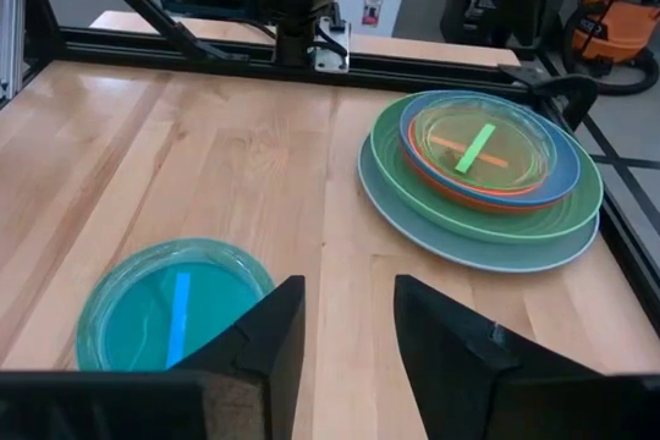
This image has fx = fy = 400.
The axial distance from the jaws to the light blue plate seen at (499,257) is 23.8 centimetres.
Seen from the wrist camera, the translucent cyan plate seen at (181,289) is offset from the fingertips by 12.2 centimetres to the left.
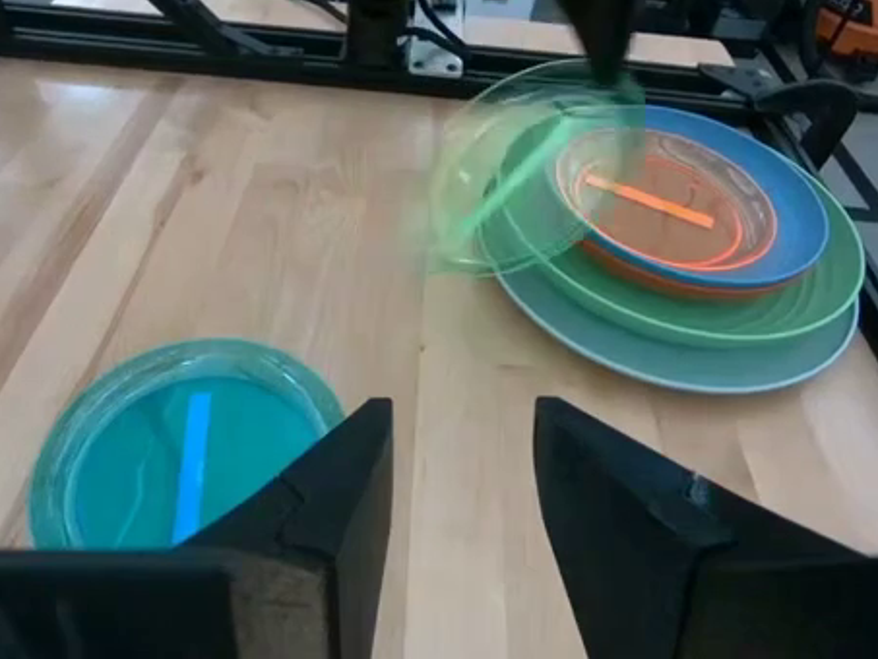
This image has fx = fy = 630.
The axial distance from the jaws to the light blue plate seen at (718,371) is 23.8 centimetres.
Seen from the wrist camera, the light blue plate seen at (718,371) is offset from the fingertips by 17.6 centimetres to the right.
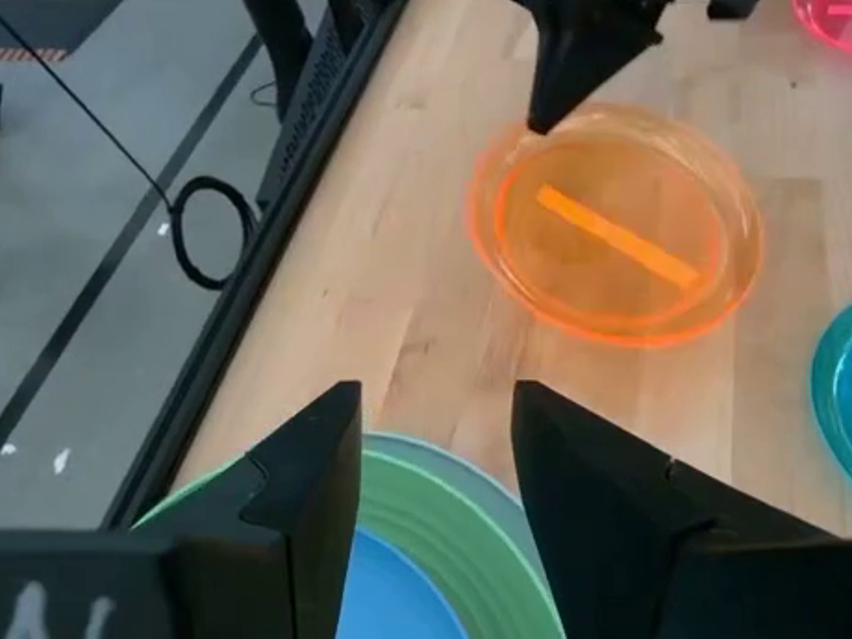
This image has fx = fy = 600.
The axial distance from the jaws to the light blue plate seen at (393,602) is 10.5 centimetres.
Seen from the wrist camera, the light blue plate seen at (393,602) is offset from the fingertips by 0.8 centimetres to the left.
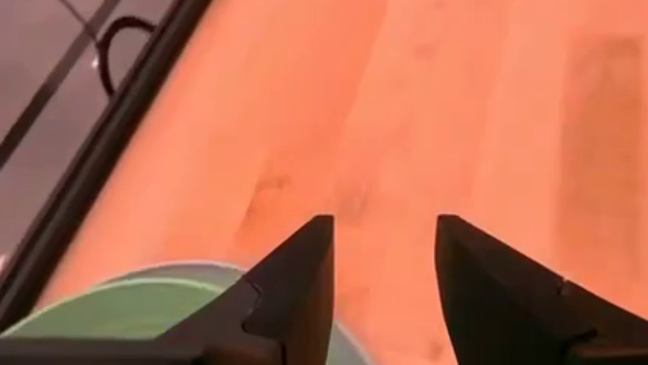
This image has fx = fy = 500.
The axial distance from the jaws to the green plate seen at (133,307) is 12.7 centimetres.
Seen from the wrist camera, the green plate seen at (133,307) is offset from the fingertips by 12.3 centimetres to the left.
